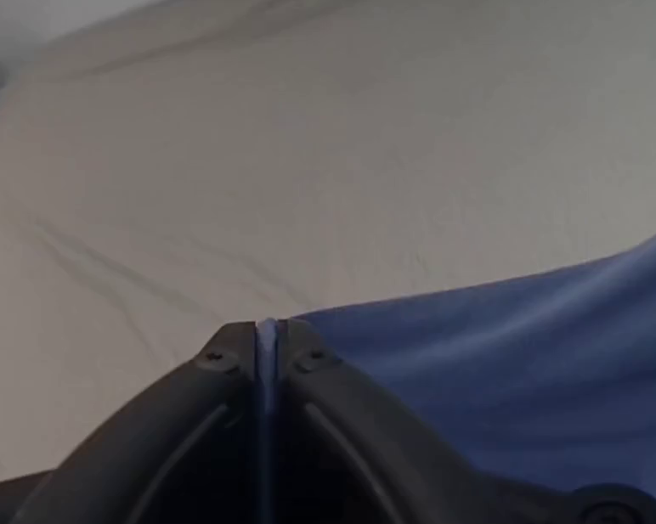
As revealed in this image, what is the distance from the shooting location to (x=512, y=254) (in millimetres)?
382

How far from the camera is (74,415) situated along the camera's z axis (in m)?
0.361

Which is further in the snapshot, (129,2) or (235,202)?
(129,2)

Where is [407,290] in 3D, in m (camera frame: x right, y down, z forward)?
(0.063, 0.024, 0.386)

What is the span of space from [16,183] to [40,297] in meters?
0.276

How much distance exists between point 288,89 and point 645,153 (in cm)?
44.7

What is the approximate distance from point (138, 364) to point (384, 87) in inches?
16.82

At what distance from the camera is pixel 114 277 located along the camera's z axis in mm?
456

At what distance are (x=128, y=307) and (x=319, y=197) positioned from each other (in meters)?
0.211

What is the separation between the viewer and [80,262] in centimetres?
47.9

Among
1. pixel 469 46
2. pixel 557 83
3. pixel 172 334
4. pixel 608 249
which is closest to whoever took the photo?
pixel 608 249

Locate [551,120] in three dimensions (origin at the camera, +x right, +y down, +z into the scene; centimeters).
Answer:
(24.1, -13.5, 46.5)

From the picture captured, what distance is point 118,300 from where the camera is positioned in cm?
43.8

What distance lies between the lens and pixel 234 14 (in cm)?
84.4

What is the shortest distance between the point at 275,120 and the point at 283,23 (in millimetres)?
309

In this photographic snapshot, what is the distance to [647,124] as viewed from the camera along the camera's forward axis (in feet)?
1.393

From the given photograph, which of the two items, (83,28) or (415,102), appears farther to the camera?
(83,28)

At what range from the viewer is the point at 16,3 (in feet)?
3.225

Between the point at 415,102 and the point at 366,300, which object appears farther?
the point at 415,102

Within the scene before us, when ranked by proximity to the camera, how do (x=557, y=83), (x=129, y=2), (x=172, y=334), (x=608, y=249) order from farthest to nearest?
(x=129, y=2)
(x=557, y=83)
(x=172, y=334)
(x=608, y=249)

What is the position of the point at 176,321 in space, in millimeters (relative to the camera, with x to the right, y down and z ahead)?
(-129, 56, 410)

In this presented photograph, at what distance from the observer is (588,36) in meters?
0.544

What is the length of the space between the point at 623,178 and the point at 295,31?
1.875 ft
